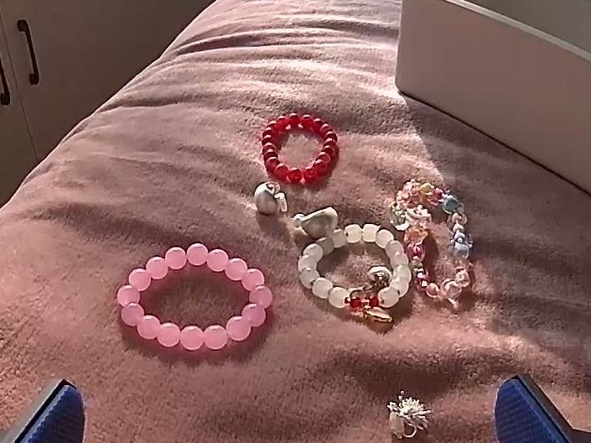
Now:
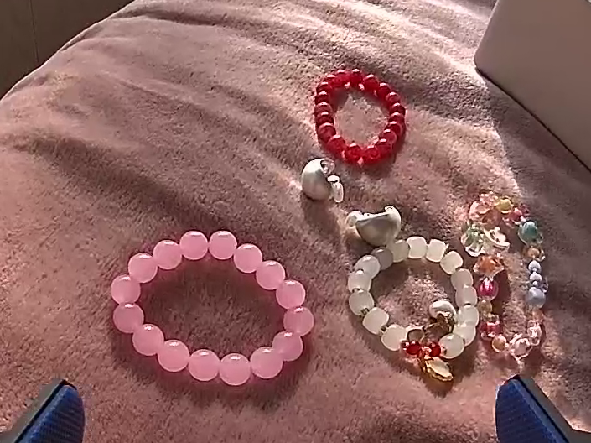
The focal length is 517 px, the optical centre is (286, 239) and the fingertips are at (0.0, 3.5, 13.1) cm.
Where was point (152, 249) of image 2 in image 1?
[145, 264]
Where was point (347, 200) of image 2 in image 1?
[293, 209]
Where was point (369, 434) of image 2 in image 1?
[325, 366]
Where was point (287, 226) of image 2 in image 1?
[247, 235]
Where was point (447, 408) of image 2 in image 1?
[388, 340]
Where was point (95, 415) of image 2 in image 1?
[113, 384]
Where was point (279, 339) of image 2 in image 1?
[247, 309]
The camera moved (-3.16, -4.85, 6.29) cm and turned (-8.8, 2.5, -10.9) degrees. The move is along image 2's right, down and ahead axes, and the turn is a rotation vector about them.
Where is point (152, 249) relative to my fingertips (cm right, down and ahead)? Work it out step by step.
Same point in image 1: (145, 264)
Lens distortion: small
Without the rotation = (145, 264) rotated by (8.8, -2.5, 10.9) degrees = (125, 155)
Disparity in y = 155 - 249 = -94 px
Pixels from centre = 155 - 239 = -84 px
Depth = (focal length * move down - pixels from centre * move ahead) / disparity = (517 * (-4.85) - (-84) * 6.29) / (-94) = (-2507.45 - (-528.36)) / (-94) = -1979.09 / (-94) = 21.1 cm
Right of the camera = (x - centre x) * depth / focal length = (152 - 286) * 21.1 / 517 = -5.5 cm
Down from the camera = (y - centre y) * depth / focal length = (249 - 239) * 21.1 / 517 = 0.4 cm
Offset = (right, down, depth) - fingertips = (-5.5, 0.4, 21.1) - (0.0, 3.5, 13.1) = (-5.5, -3.1, 8.0) cm
Between the fingers? no
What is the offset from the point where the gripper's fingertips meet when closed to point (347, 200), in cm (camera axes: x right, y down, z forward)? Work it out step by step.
Same point in image 1: (293, 209)
Lens distortion: small
Without the rotation = (293, 209) rotated by (8.8, -2.5, 10.9) degrees = (284, 128)
Disparity in y = 128 - 200 = -72 px
Pixels from centre = 128 - 239 = -111 px
Depth = (focal length * move down - pixels from centre * move ahead) / disparity = (517 * (-4.85) - (-111) * 6.29) / (-72) = (-2507.45 - (-698.19)) / (-72) = -1809.26 / (-72) = 25.1 cm
Right of the camera = (x - centre x) * depth / focal length = (347 - 286) * 25.1 / 517 = 3.0 cm
Down from the camera = (y - centre y) * depth / focal length = (200 - 239) * 25.1 / 517 = -1.9 cm
Offset = (right, down, depth) - fingertips = (3.0, -1.9, 25.1) - (0.0, 3.5, 13.1) = (3.0, -5.4, 12.0) cm
Between the fingers? no
